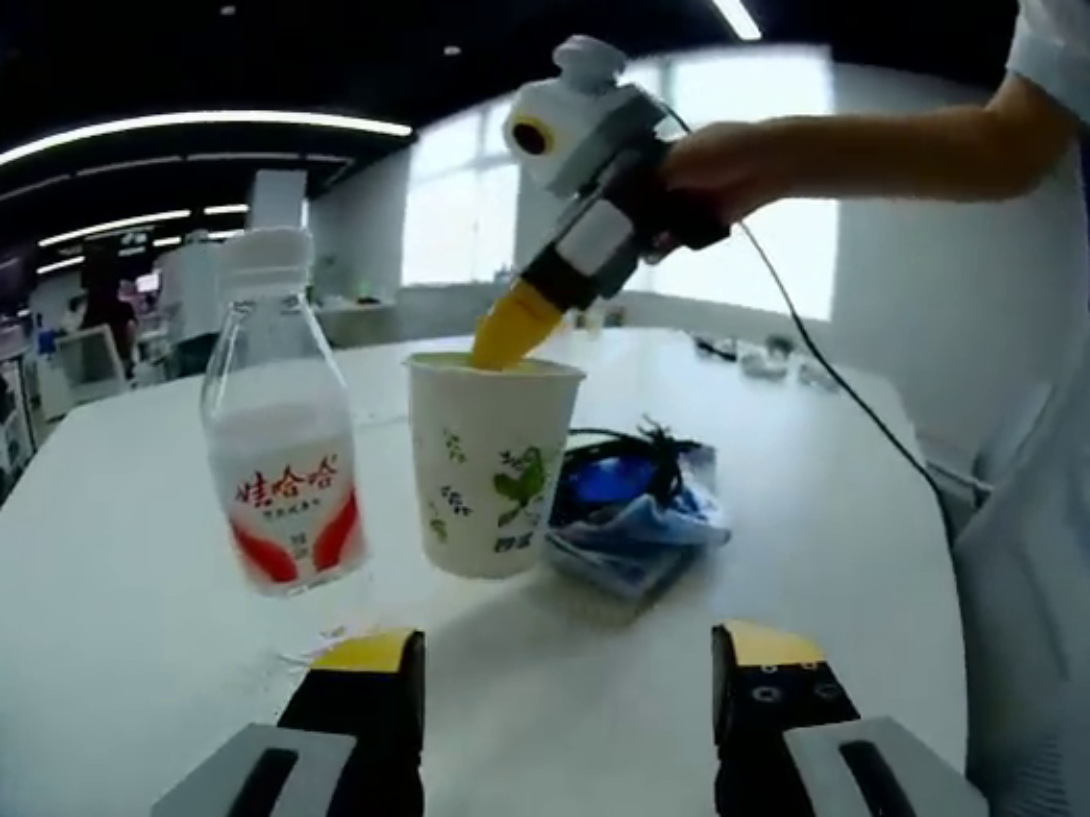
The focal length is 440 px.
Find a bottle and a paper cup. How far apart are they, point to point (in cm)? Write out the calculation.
Bottle: pixel (276, 415), depth ≈ 11.2 cm
Paper cup: pixel (490, 430), depth ≈ 15.6 cm
Difference in the image plane ≈ 6.0 cm
Depth difference = 15.6 - 11.2 = 4.4 cm
Straight-line distance = √(difference in the image plane² + depth difference²) = √(6.0² + 4.4²) = 7.4 cm
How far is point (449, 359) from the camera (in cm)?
19.0
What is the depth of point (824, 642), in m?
0.188
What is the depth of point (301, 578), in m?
0.127
